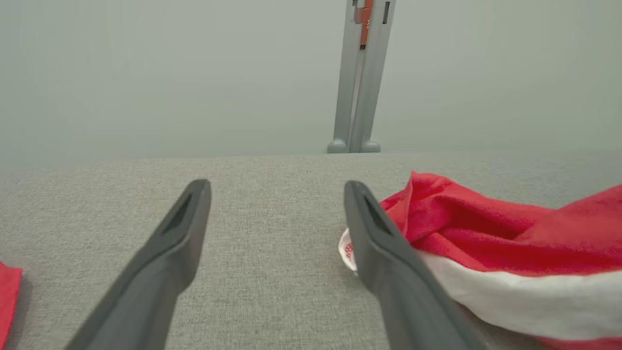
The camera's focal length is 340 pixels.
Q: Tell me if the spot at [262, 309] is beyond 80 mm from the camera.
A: Yep
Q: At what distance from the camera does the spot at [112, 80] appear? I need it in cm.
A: 56.1 cm
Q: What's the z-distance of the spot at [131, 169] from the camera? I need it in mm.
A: 331 mm
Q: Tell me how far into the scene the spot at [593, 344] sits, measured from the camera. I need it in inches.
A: 6.5 in
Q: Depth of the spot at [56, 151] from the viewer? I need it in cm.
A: 61.1 cm
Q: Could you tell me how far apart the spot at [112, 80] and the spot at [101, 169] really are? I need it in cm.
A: 32.1 cm
